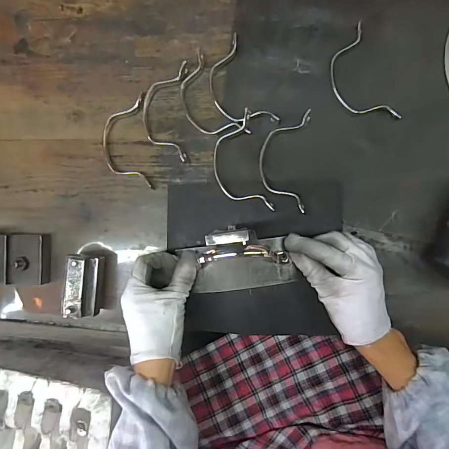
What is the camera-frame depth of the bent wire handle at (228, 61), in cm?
43.1
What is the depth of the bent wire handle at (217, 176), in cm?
42.0
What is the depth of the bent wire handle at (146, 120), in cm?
44.4
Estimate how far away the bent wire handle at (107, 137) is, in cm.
45.1
